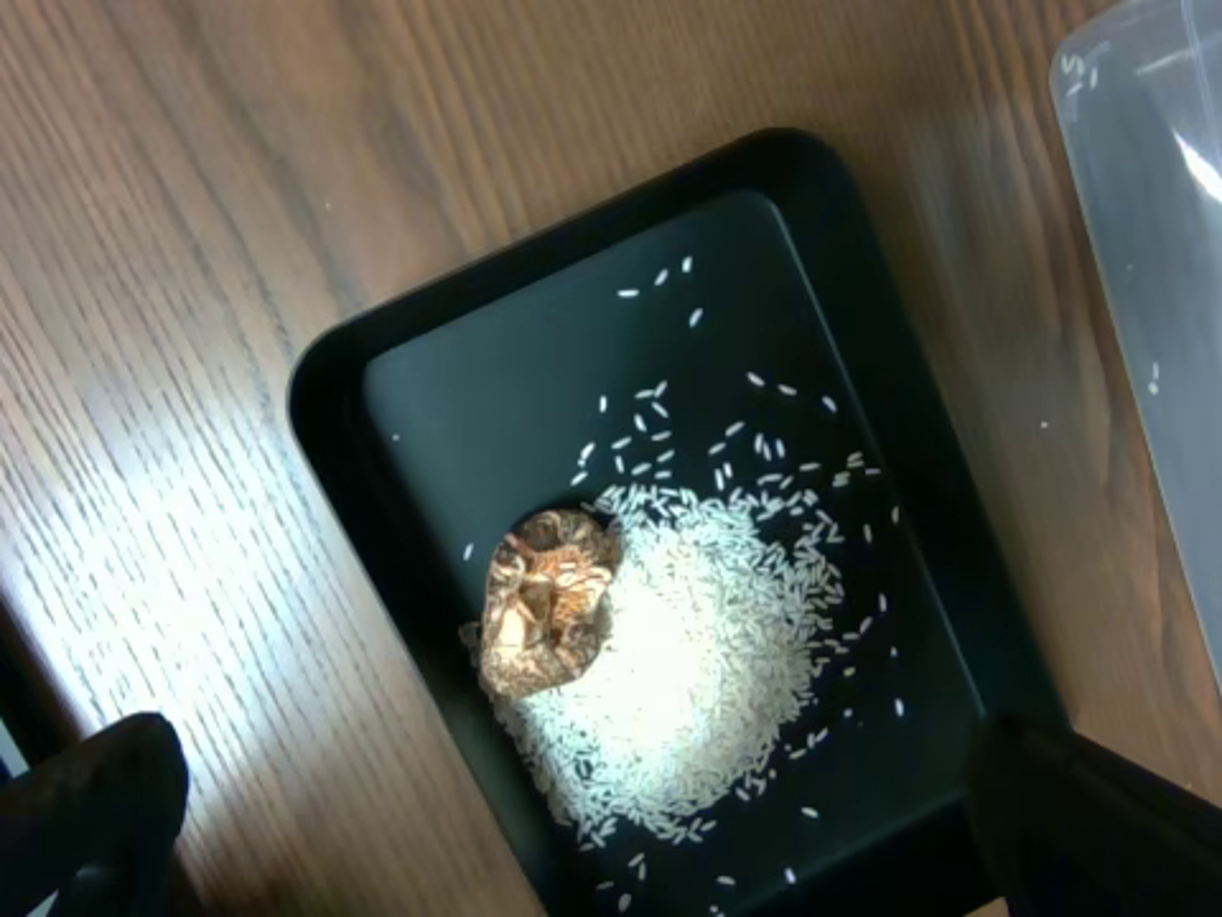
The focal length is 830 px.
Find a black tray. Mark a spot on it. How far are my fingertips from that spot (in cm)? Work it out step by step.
Where the fingertips would meet: at (567, 753), depth ≈ 9.5 cm
Black tray: at (449, 385), depth ≈ 28.4 cm
Forward = object depth - fingertip depth = 28.4 - 9.5 = 18.9 cm
Right of the fingertips ≈ -4.2 cm
Down from the fingertips ≈ -5.9 cm
Distance = √(forward² + right² + down²) = √(18.9² + (-4.2)² + (-5.9)²) = 20.2 cm
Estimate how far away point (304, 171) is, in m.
0.27
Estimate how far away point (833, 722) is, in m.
0.31
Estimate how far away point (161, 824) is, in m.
0.09
